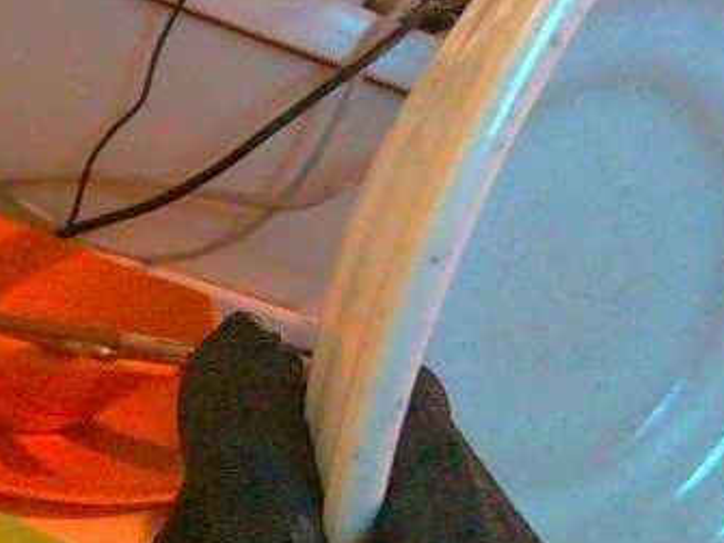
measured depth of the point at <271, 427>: 2.8in
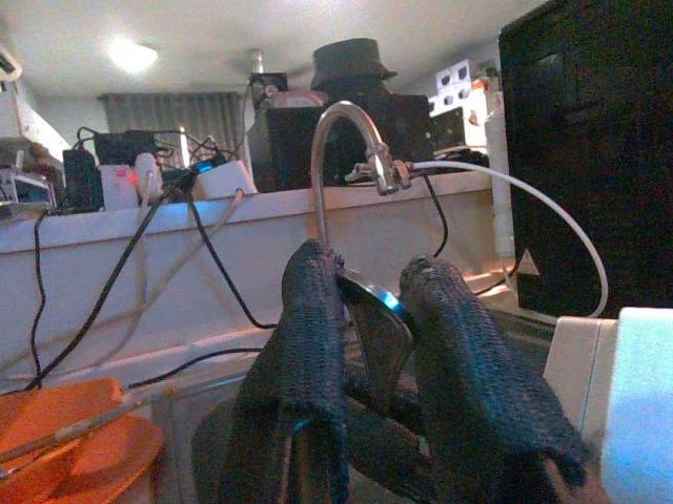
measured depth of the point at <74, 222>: 19.8in
